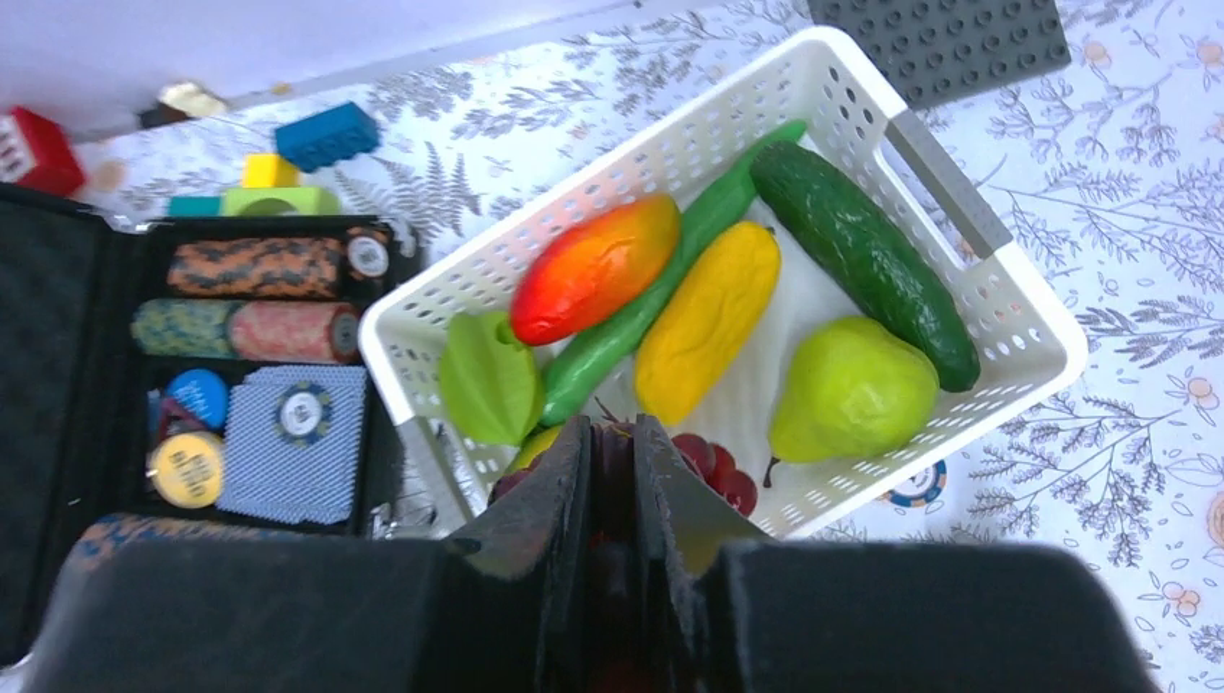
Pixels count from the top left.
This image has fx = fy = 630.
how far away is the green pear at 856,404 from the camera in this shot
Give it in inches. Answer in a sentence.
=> From the viewpoint of this photo, the green pear at 856,404 is 11.7 in away.
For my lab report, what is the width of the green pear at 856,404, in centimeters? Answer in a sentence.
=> The physical width of the green pear at 856,404 comes out to 7.1 cm.
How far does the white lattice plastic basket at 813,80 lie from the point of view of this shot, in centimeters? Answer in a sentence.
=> The white lattice plastic basket at 813,80 lies at roughly 33.4 cm from the camera.
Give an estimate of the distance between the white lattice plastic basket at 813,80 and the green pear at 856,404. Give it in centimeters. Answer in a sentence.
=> The green pear at 856,404 lies at a distance from the white lattice plastic basket at 813,80 of about 17.6 cm.
